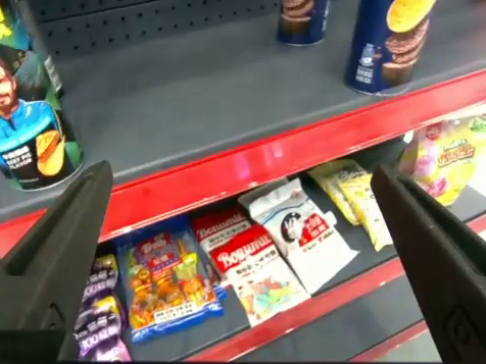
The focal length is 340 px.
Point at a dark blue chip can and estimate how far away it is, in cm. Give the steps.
Position in the image: (308, 20)
Endpoints: (279, 22), (326, 22)
Apparent size = 326 - 279 = 47 px
Actual size ≈ 6.0 cm
Distance from the camera = focal length · actual size / apparent size = 340 · 6.0 / 47 = 43.4 cm
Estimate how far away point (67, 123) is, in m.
0.276
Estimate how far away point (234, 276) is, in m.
0.629
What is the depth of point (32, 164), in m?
0.258
